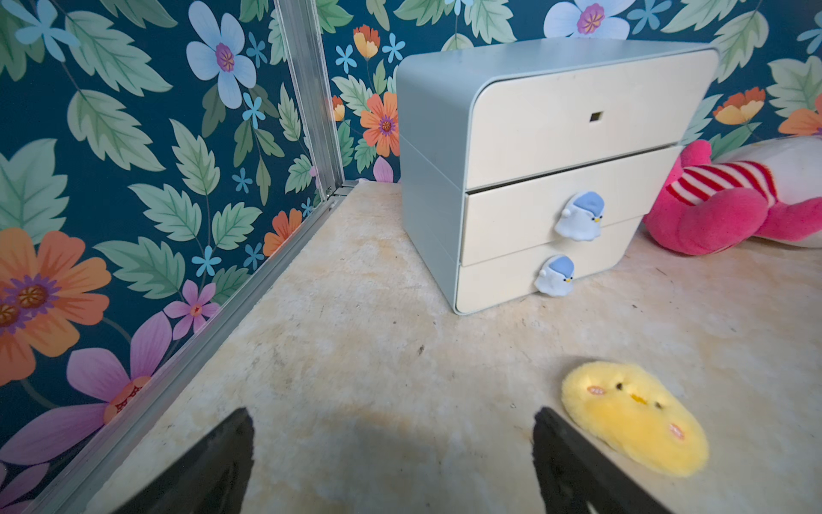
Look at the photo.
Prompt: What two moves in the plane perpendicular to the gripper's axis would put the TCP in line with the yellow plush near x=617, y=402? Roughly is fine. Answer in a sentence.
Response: The in-plane displacement from the gripper axis to the yellow plush near x=617, y=402 amounts to 122mm right and 53mm down.

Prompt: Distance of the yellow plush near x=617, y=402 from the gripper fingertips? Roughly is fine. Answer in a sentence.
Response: The gap from the gripper tips to the yellow plush is around 142mm.

